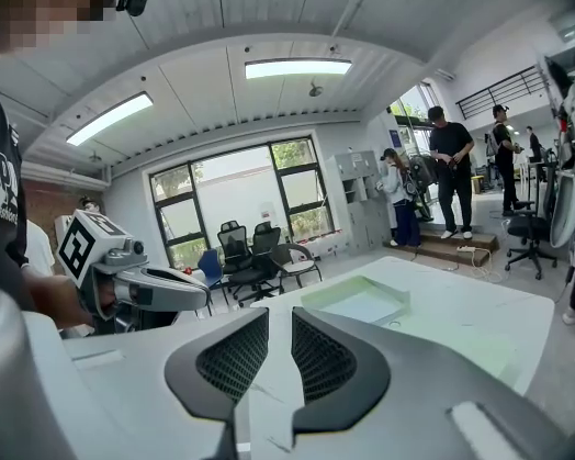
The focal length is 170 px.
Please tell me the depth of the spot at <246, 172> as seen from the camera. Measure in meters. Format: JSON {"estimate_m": 3.18}
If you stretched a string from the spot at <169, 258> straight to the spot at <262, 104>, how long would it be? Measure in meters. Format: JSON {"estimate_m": 3.44}
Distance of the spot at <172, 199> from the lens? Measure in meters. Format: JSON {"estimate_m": 2.93}
